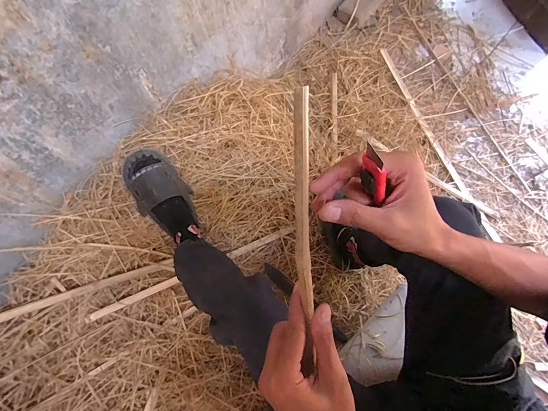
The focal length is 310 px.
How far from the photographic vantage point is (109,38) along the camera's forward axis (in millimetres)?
694

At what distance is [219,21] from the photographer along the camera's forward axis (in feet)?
2.87

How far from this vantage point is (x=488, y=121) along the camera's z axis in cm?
103.7

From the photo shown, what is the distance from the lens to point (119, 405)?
810 mm

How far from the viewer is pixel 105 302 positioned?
2.826ft

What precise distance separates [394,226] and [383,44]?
1.17m

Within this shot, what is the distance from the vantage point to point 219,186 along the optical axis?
94.0 centimetres

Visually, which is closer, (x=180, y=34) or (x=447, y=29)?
(x=180, y=34)

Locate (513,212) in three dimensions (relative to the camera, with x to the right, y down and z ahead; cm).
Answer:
(74.1, 2.3, 91.5)

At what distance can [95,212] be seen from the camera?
0.86m

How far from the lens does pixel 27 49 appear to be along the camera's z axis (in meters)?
0.60

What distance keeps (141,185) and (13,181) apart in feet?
0.83

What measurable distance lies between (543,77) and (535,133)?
22.6cm

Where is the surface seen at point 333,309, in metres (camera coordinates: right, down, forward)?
(0.166, 0.287, 0.840)

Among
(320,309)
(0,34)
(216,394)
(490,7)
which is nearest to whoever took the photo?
(320,309)

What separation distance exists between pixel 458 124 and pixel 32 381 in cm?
148.6

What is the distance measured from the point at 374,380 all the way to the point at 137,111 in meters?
0.86

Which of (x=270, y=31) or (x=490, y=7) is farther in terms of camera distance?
(x=490, y=7)

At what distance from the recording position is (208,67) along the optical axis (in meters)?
0.95

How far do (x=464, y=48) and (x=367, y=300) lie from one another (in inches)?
40.31

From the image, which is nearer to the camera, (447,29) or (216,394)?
(216,394)

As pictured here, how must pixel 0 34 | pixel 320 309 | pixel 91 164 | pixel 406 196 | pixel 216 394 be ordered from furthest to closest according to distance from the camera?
pixel 91 164 → pixel 216 394 → pixel 0 34 → pixel 320 309 → pixel 406 196

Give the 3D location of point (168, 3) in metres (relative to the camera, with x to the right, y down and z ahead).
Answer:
(-0.240, -0.461, 0.736)
